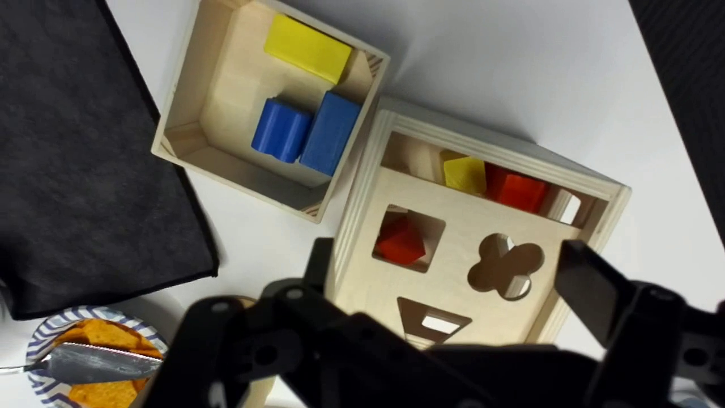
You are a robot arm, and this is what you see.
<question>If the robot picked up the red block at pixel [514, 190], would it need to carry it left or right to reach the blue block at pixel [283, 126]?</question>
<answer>Left</answer>
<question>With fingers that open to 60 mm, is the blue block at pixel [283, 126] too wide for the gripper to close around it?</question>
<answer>No</answer>
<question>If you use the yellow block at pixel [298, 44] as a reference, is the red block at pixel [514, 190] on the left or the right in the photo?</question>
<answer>Right</answer>
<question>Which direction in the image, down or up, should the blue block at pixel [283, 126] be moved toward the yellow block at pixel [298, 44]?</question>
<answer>Up</answer>
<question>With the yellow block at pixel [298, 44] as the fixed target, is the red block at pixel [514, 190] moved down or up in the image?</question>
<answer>Up</answer>
